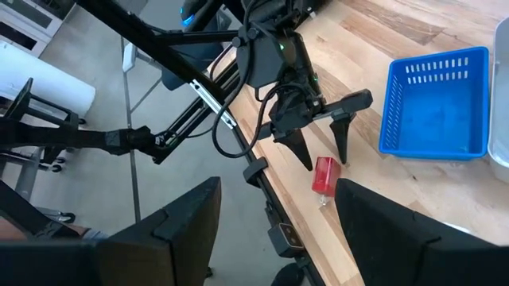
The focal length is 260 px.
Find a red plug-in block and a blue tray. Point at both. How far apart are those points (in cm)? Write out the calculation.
Red plug-in block: at (328, 170), depth: about 40.6 cm
Blue tray: at (435, 120), depth: about 38.1 cm
Offset across the image: about 17.2 cm
Depth offset = 40.6 - 38.1 = 2.5 cm
Distance = sqrt(offset across the image^2 + depth offset^2) = sqrt(17.2^2 + 2.5^2) = 17.4 cm
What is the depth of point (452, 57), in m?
0.352
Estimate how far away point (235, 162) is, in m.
1.785
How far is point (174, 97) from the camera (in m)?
2.640
